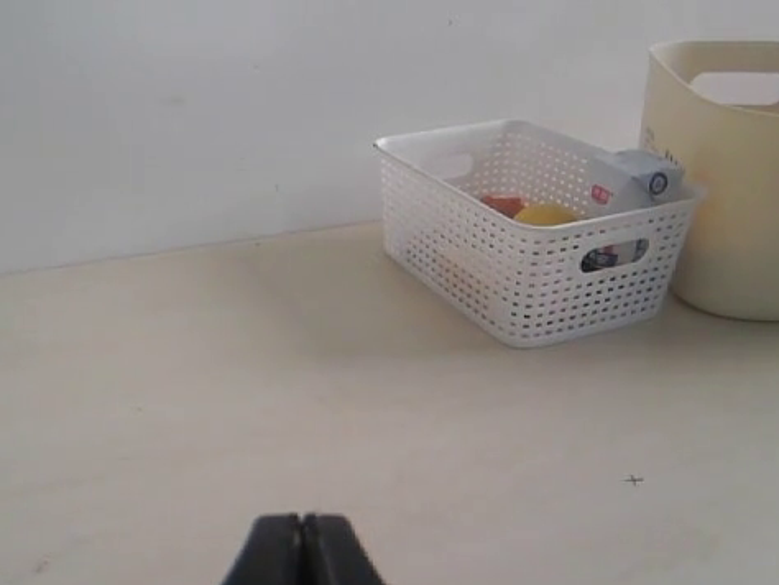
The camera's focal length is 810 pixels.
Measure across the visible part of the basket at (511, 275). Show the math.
Physical size: about 22.4 cm
Edge pixels: (381, 182), (666, 288)
Size in the image = sqrt((666 - 381)^2 + (288 - 182)^2) = 304 px
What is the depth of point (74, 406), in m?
0.494
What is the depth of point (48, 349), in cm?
55.4
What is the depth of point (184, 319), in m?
0.586
